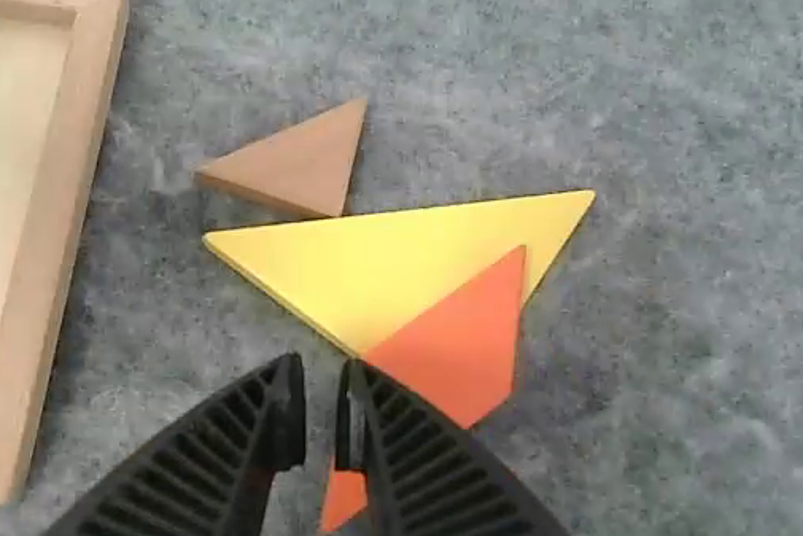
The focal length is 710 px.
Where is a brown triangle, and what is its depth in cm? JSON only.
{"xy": [296, 169], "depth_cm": 16.7}
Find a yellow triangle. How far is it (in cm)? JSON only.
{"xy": [382, 264], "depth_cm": 16.4}
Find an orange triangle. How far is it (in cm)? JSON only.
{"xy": [461, 345], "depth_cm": 15.4}
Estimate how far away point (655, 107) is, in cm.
19.8
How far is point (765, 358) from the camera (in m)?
0.178
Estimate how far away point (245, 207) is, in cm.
17.2
